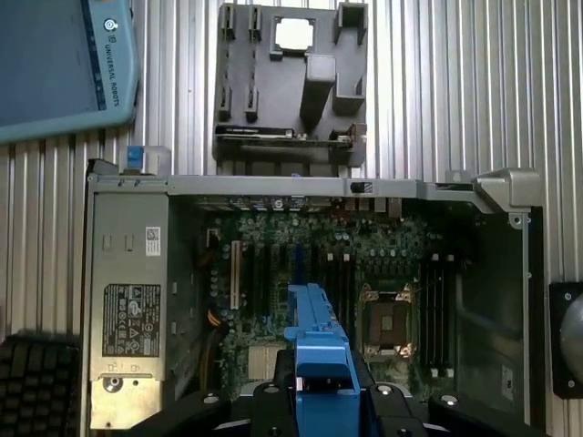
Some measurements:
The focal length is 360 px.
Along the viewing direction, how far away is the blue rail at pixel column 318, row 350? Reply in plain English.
10.8cm or so.
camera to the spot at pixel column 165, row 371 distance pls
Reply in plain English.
I'd estimate 32.0cm.
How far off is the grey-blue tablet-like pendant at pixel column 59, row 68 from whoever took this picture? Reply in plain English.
The depth is 45.8cm.
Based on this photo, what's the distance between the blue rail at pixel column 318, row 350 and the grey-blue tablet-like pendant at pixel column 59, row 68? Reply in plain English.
Best guess: 52.3cm.
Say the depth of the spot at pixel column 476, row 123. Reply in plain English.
The camera is 50.0cm from the spot at pixel column 476, row 123.
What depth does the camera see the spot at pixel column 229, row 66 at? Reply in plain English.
Depth: 48.2cm.
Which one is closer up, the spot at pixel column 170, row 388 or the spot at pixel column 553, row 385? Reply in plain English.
Should be the spot at pixel column 170, row 388.
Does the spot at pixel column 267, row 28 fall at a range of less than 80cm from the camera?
yes
